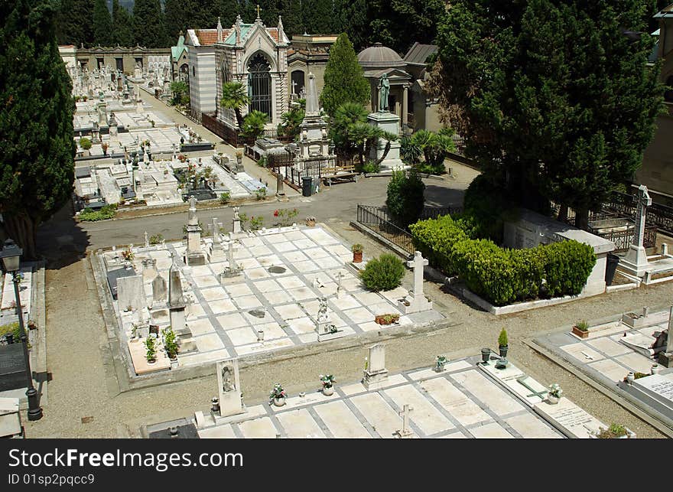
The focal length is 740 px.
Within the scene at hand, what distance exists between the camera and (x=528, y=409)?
1795cm

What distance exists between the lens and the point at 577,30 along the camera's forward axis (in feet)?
76.5

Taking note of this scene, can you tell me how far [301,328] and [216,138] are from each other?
33.6m

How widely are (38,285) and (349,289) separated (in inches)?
431

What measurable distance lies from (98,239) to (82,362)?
11423 millimetres

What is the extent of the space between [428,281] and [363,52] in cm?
3545

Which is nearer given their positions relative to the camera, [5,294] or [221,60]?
[5,294]

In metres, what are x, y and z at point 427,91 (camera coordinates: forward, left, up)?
(29.20, -3.63, 6.13)

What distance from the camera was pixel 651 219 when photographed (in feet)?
104

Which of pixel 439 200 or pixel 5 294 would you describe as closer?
pixel 5 294

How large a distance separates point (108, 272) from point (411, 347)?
1176 centimetres

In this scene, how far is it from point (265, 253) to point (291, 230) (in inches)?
125

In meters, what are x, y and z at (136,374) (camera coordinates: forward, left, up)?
(19.77, 5.38, -3.45)

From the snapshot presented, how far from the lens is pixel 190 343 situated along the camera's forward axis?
21.0m

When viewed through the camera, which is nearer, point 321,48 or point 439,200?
point 439,200

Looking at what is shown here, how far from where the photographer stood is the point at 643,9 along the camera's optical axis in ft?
77.4

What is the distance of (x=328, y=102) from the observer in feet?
165

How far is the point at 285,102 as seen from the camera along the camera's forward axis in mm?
56125

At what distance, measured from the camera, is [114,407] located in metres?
18.4

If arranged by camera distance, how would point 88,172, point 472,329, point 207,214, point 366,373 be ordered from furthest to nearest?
point 88,172, point 207,214, point 472,329, point 366,373

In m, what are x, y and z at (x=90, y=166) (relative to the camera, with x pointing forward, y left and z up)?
(44.06, 14.73, 4.77)

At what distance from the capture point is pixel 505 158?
26.5 meters

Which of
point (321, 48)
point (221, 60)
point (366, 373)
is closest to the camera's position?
point (366, 373)
